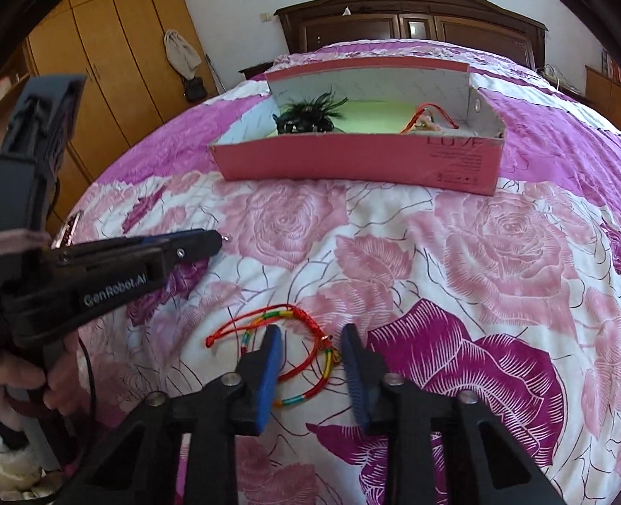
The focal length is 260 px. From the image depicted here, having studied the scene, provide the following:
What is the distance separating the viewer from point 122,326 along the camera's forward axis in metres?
0.151

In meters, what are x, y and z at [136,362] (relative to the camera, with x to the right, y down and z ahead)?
(-0.121, 0.074, 0.133)

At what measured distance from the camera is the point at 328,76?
277mm

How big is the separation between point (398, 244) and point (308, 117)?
186mm

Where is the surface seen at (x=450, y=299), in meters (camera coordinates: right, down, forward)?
(0.073, 0.023, 0.116)

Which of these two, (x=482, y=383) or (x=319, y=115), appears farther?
(x=319, y=115)

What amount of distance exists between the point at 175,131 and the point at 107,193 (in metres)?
0.238

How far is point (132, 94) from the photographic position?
1307mm

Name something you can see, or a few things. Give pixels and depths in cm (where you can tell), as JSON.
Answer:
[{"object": "rose-print bedspread", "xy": [494, 249], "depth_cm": 12.9}, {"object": "red braided cord bracelet", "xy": [295, 345]}]

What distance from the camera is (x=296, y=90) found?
12.09 inches

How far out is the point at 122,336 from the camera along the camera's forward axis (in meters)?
0.147

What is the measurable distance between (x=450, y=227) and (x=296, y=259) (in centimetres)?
10.6

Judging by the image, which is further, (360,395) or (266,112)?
(266,112)

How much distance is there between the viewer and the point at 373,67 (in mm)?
246

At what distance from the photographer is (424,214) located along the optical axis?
0.162 metres

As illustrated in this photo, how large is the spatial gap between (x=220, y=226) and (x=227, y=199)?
0.139 feet

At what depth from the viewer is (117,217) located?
28.7cm
